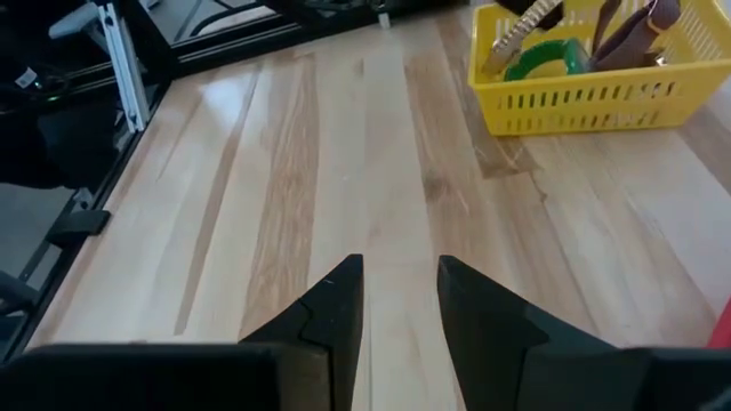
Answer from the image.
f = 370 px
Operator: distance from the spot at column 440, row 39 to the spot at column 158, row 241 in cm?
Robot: 34.8
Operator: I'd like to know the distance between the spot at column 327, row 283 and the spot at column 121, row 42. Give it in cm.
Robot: 51.0
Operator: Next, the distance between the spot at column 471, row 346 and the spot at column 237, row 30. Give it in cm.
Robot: 55.8
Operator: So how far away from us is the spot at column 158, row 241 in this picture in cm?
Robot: 32.1
